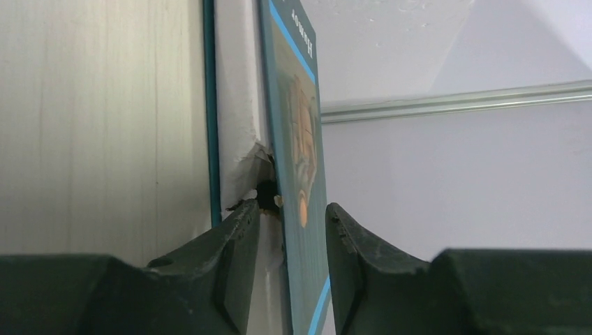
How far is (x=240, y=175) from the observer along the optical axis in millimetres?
157

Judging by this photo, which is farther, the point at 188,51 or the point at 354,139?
the point at 354,139

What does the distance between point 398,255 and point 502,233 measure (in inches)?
25.81

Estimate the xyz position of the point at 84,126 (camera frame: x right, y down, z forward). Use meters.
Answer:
(-0.058, -0.012, 0.083)

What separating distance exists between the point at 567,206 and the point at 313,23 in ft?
1.972

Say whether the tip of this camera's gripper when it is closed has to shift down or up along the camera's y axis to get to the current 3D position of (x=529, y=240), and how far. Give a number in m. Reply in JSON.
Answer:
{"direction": "down", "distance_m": 0.122}

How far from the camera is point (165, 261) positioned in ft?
0.239

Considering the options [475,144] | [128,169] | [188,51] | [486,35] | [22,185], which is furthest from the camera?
[475,144]

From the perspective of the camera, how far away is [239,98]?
0.152 m

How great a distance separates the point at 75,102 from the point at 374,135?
0.633 metres

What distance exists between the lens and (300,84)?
223 millimetres

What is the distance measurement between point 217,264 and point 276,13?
0.160 meters

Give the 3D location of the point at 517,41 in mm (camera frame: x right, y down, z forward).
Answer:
(336, -193, 451)

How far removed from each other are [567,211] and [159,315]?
2.522 ft

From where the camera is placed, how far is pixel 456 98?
0.622m

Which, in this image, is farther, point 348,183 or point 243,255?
point 348,183

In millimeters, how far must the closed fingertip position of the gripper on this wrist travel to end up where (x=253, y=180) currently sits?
27

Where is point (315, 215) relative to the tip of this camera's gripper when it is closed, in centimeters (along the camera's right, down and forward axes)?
(1.7, 1.6, 7.4)

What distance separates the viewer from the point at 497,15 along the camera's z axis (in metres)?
0.390

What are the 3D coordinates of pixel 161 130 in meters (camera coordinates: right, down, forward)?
(-0.052, -0.015, 0.116)

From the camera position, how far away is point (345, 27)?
1.326ft

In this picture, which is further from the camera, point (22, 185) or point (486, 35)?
point (486, 35)

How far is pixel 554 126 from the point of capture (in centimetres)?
60.2

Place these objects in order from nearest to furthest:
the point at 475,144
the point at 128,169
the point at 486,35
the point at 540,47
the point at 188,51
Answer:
the point at 128,169 < the point at 188,51 < the point at 486,35 < the point at 540,47 < the point at 475,144

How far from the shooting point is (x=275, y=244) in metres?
0.151

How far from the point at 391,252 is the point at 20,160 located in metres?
0.092

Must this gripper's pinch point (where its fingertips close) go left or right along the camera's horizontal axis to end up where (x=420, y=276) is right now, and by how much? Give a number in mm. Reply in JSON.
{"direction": "right", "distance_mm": 20}
